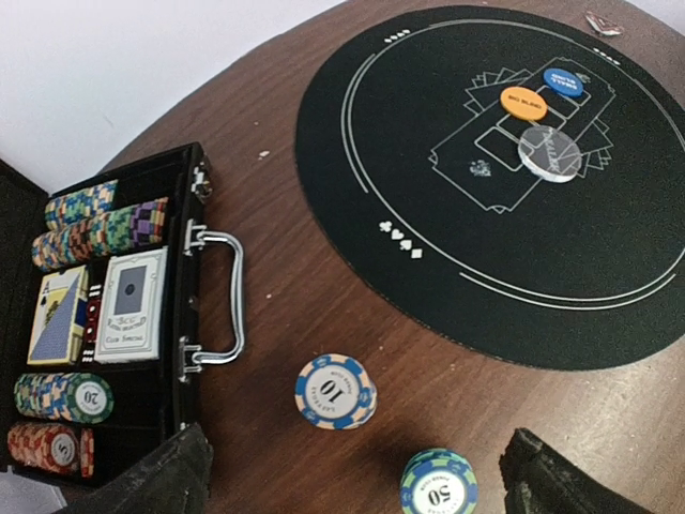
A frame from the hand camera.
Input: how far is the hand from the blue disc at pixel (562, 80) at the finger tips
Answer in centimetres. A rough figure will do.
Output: Something like 42 centimetres.
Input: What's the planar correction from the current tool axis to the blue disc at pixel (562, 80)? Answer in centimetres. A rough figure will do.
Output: Move the gripper 23 centimetres right and 15 centimetres up.
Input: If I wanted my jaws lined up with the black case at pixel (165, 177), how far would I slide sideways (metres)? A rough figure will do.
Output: Should be 0.18 metres left.
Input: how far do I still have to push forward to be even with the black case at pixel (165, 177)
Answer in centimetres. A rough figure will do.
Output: Still 25 centimetres.
